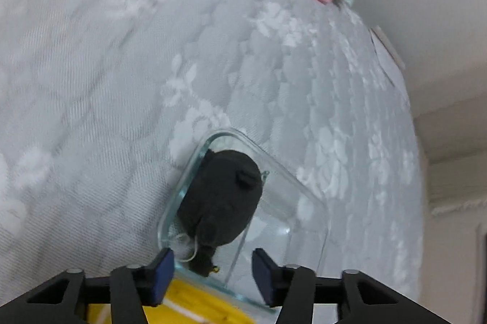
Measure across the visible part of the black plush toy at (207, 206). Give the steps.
Actual size ≈ 5.8 cm
Edges: (185, 195), (246, 226)
Apparent size = sqrt((246 - 185)^2 + (226 - 195)^2) = 68 px
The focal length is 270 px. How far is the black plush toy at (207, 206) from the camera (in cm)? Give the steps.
Distance = focal length * actual size / apparent size = 270 * 5.8 / 68 = 23.0 cm
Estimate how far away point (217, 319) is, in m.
0.238
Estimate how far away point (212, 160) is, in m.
0.223
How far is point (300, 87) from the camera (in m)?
0.412
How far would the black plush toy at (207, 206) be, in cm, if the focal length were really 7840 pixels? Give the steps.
Distance = focal length * actual size / apparent size = 7840 * 5.8 / 68 = 668.7 cm
